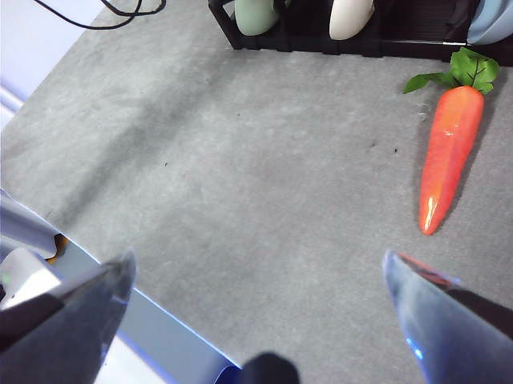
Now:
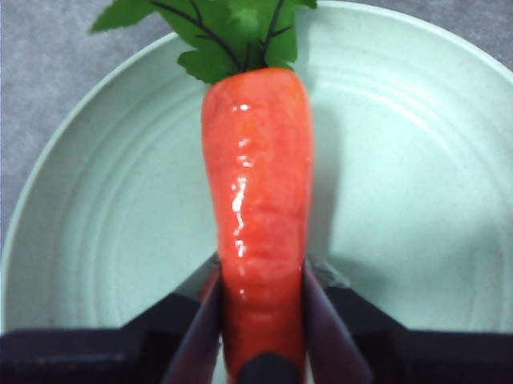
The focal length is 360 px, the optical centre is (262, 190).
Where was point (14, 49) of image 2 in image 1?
[179, 131]
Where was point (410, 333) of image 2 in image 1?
on the gripper
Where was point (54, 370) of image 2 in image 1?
on the gripper
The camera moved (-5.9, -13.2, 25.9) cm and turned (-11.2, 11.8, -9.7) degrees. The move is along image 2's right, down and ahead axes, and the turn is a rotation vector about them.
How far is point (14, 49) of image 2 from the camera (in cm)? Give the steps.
Same point in image 1: (179, 131)
Lens distortion: small
With the camera's turn undone = (179, 131) rotated by (11.2, -11.8, 9.7) degrees = (108, 26)
Shift in x = 108 - 14 = 94 px
Pixels from centre = 108 - 262 = -154 px
Depth = (focal length * move right - pixels from centre * move ahead) / shift = (360 * (-5.9) - (-154) * 25.9) / 94 = (-2124 - (-3988.6)) / 94 = 1864.6 / 94 = 19.8 cm
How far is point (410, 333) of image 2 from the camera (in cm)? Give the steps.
Same point in image 1: it moves with the camera, so can't triangulate
Depth by eye ≈ 5.9 cm
